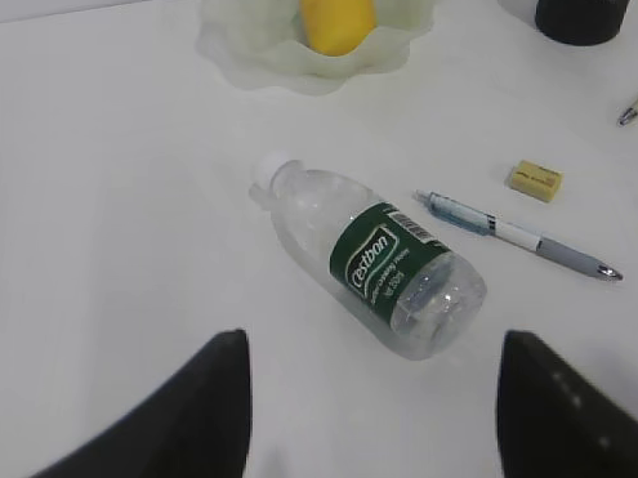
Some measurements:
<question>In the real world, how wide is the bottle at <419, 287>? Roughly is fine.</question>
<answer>Somewhere near 6 centimetres.</answer>
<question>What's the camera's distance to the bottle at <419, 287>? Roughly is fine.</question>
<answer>Estimated at 35 centimetres.</answer>
